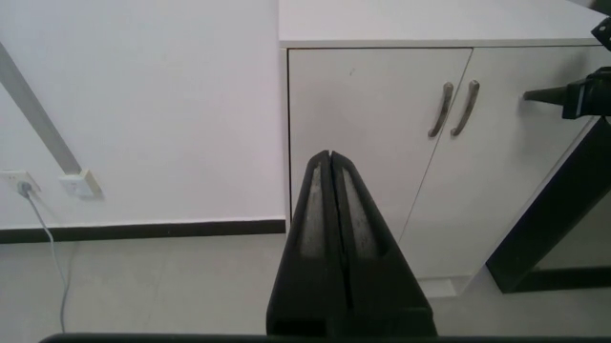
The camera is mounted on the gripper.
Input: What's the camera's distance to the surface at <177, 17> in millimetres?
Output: About 603 mm.
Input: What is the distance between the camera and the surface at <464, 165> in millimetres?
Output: Maybe 548 mm.
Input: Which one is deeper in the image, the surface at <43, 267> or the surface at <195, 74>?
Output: The surface at <43, 267> is further.
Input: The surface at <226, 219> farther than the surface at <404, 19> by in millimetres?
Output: 598 mm.
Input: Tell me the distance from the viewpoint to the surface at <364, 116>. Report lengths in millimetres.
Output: 455 mm.
